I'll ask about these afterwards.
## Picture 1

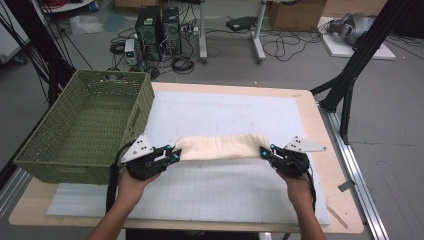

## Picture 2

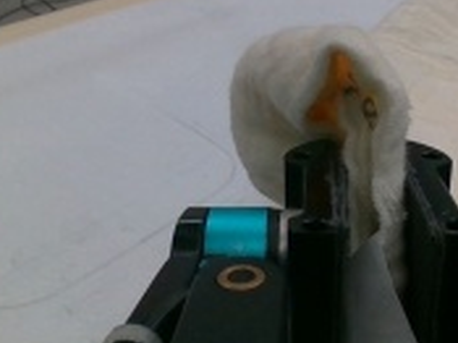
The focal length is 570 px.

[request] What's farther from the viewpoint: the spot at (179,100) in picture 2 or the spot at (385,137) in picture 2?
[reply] the spot at (179,100) in picture 2
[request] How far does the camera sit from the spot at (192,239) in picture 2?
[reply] roughly 0.087 meters
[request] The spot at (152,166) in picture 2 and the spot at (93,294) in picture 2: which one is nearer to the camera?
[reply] the spot at (93,294) in picture 2
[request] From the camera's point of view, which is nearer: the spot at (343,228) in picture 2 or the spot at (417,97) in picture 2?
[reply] the spot at (343,228) in picture 2
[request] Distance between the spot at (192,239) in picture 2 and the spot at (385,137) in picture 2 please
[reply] roughly 0.041 meters
